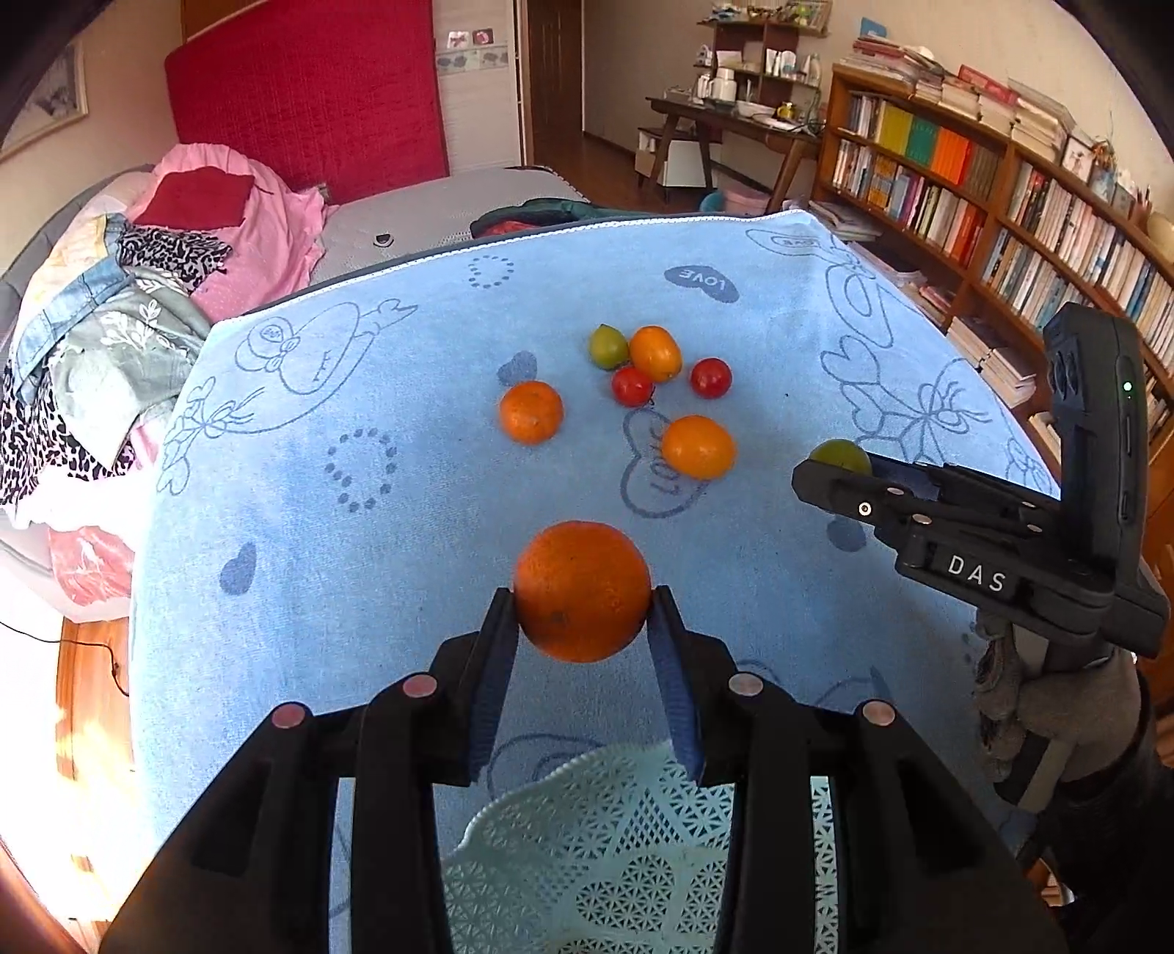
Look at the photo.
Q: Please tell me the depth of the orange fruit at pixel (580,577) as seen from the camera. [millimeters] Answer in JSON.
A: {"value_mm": 110}
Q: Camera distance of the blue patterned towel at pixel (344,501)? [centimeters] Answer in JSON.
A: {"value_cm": 25.0}
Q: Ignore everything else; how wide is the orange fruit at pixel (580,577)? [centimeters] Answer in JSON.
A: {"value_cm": 3.6}
